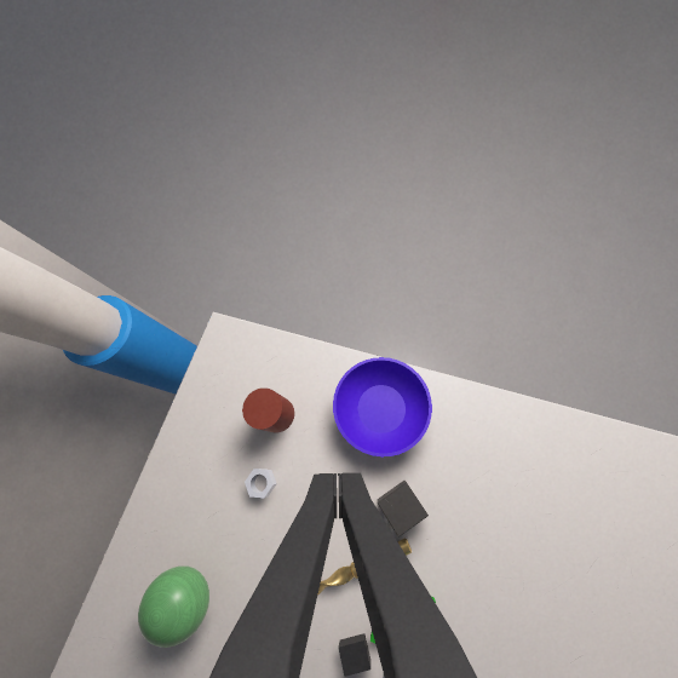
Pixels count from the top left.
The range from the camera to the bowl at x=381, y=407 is 36.5 cm.
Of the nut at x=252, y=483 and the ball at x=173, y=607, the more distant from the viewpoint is the nut.
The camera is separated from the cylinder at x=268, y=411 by 32.9 cm.
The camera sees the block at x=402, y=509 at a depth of 30.7 cm.
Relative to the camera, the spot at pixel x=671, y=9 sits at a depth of 145.7 cm.
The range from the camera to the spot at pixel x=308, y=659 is 30.7 cm.
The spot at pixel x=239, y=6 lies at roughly 179.2 cm from the camera.
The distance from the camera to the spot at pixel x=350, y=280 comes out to 121.7 cm.
